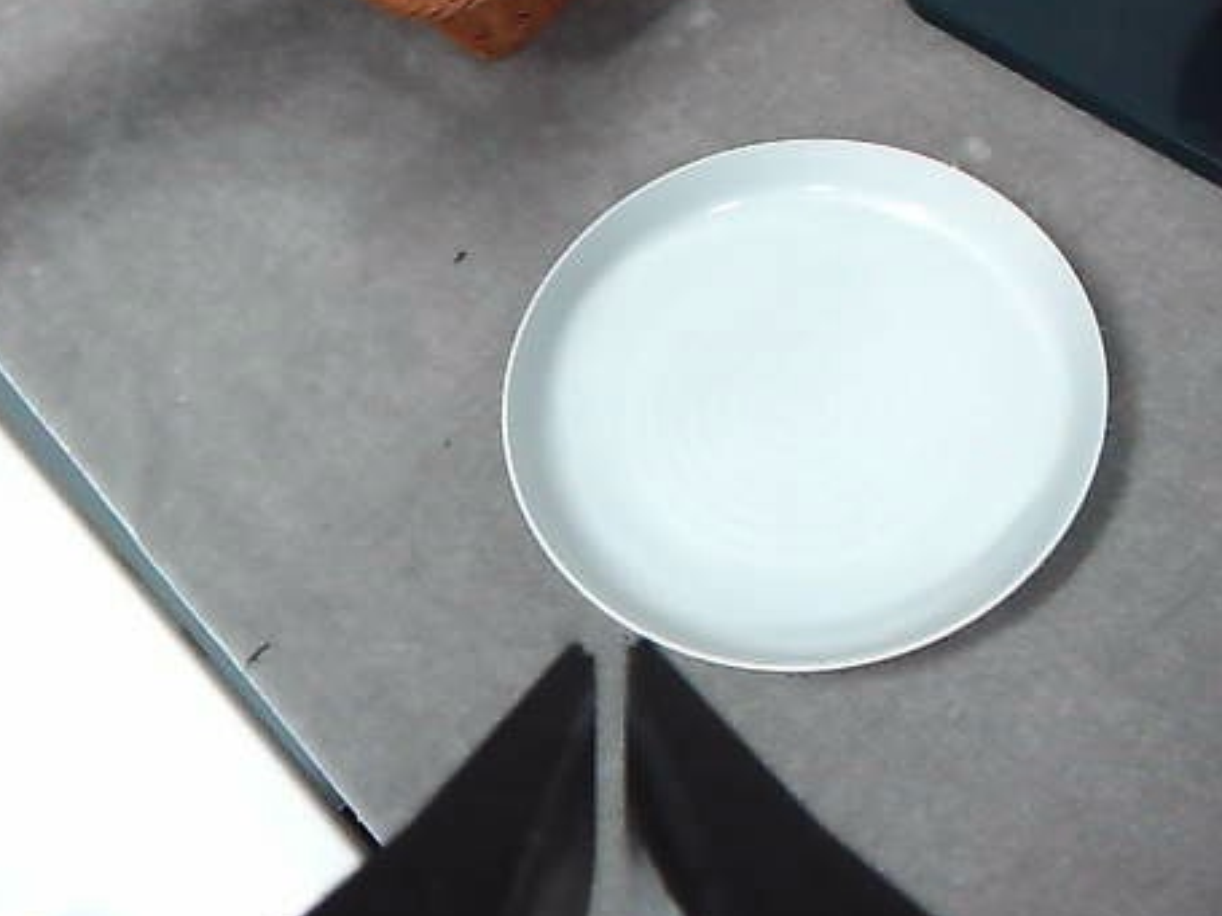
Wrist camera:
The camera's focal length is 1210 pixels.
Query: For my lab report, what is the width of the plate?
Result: 19 cm
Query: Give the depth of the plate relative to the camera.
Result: 39 cm
